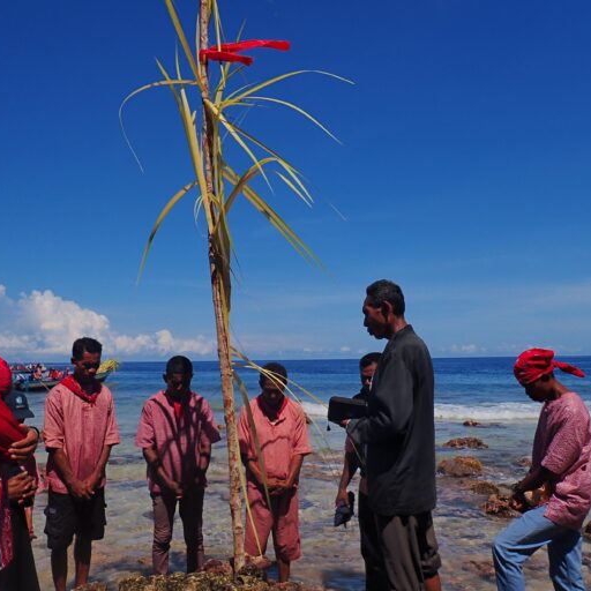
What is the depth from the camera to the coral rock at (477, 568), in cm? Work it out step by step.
Opposite edges: (463, 566), (494, 569)
Physical size parallel to the image plane ~ 27.1 cm
Size in pixels = sqrt((494 - 463)**2 + (569 - 566)**2) = 31 px
Focal length ~ 570 px
Distance from the camera = focal length * physical size / size in pixels = 570 * 27.1 / 31 = 498.3 cm
